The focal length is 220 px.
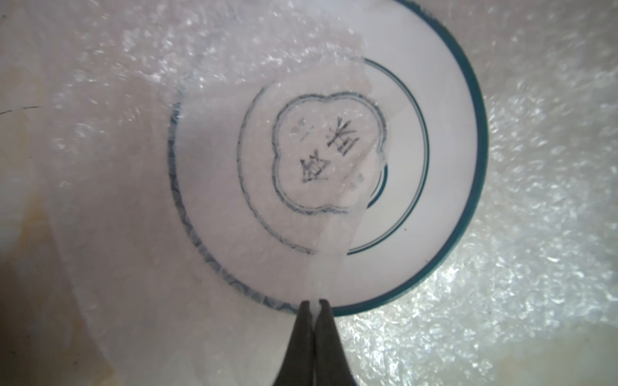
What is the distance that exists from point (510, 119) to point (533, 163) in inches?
1.12

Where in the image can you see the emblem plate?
(405, 133)

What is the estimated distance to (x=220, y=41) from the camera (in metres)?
0.140

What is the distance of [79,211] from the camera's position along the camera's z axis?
15.6 centimetres

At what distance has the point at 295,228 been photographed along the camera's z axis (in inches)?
5.55

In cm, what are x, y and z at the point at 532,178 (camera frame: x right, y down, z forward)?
(13.2, -0.7, 12.9)

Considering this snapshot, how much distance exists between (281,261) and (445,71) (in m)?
0.150

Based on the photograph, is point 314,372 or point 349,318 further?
point 349,318

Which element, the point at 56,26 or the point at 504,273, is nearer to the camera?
the point at 504,273

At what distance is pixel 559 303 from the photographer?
128mm

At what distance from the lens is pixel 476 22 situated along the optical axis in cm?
13.1

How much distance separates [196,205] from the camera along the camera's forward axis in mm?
146

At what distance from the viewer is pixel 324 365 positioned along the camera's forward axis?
0.061 m

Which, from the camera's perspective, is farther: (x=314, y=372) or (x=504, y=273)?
(x=504, y=273)

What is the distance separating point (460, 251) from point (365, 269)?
59mm

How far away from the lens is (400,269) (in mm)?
135

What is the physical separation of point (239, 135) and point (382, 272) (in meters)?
0.122

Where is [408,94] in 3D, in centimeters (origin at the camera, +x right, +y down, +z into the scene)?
(5.9, -5.5, 13.1)
